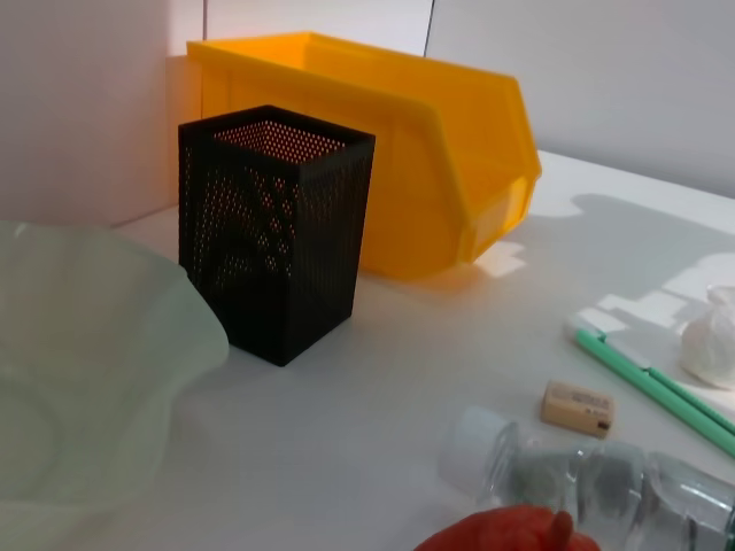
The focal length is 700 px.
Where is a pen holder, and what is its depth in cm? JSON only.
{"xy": [277, 230], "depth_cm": 32.9}
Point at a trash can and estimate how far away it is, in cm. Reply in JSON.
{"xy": [391, 150], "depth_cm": 41.7}
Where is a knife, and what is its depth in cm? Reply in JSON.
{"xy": [655, 385], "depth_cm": 36.8}
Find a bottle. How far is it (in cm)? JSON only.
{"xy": [597, 483], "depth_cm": 24.7}
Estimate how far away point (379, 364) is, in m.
0.371
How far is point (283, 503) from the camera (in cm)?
27.7
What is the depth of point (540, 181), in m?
0.685
